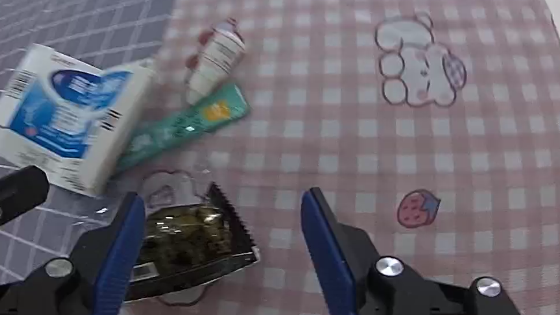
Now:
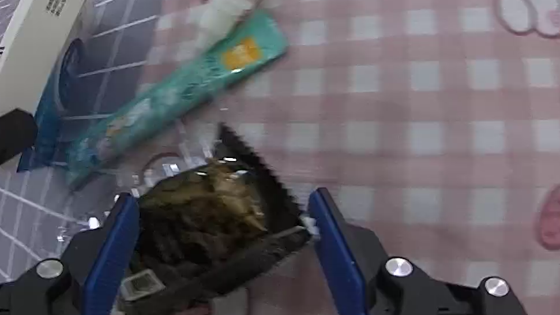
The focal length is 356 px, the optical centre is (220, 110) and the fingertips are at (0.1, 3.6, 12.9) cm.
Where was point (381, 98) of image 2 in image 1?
[302, 140]
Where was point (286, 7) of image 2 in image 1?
[247, 78]
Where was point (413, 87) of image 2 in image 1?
[322, 134]
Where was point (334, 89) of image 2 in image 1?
[273, 134]
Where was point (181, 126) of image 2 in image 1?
[172, 152]
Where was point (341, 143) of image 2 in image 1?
[277, 166]
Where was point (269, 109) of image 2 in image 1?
[232, 144]
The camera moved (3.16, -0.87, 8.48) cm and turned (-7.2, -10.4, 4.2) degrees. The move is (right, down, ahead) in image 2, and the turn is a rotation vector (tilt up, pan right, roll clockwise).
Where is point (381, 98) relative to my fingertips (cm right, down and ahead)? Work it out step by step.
Match in image 1: (302, 140)
Lens distortion: too large to triangulate
Depth ≈ 12.4 cm
Right of the camera ≈ 6.1 cm
Down from the camera ≈ -0.4 cm
From the fingertips = (right, down, depth) − fingertips = (6.1, -0.4, 12.4) − (0.1, 3.6, 12.9) = (6.0, -4.0, -0.5) cm
Between the fingers? no
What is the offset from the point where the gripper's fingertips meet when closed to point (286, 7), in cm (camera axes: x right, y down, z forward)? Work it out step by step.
Match in image 1: (247, 78)
Lens distortion: too large to triangulate
Depth ≈ 16.4 cm
Right of the camera ≈ 3.2 cm
Down from the camera ≈ -4.9 cm
From the fingertips = (right, down, depth) − fingertips = (3.2, -4.9, 16.4) − (0.1, 3.6, 12.9) = (3.1, -8.5, 3.5) cm
Between the fingers? no
